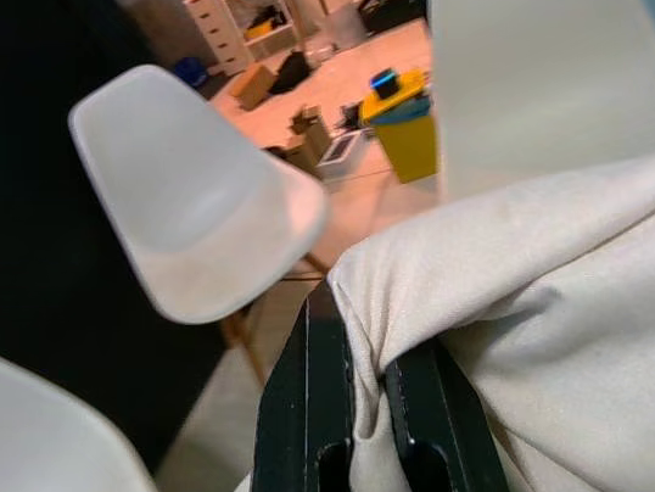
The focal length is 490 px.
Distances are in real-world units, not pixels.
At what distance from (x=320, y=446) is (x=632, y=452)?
0.145 feet

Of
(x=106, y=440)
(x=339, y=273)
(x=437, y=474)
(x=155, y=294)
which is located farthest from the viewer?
(x=155, y=294)

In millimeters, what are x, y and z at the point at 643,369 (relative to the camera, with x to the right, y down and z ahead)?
(46, 18, 73)

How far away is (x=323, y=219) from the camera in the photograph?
100.1 centimetres

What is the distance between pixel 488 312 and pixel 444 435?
0.078 ft

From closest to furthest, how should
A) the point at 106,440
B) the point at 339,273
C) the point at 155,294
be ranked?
1. the point at 339,273
2. the point at 106,440
3. the point at 155,294

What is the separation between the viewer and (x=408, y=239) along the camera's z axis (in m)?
0.093

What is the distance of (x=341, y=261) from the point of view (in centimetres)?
10.1

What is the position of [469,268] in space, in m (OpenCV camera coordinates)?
(0.024, 0.004, 0.083)

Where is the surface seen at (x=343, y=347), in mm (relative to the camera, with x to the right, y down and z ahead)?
(3, 16, 79)

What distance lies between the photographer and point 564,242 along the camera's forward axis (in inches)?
3.16

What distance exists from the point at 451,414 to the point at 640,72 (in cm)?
95.6

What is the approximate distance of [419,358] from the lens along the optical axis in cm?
7.8

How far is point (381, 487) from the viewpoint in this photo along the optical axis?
68 millimetres

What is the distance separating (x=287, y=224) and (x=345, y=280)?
0.929 m

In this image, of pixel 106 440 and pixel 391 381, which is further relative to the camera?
pixel 106 440

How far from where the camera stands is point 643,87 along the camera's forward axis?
81.4 centimetres

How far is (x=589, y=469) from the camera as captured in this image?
0.074 metres

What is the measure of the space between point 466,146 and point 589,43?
26.1 centimetres

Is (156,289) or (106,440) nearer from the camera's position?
(106,440)

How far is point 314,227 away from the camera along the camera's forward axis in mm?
982

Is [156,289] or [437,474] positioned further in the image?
[156,289]
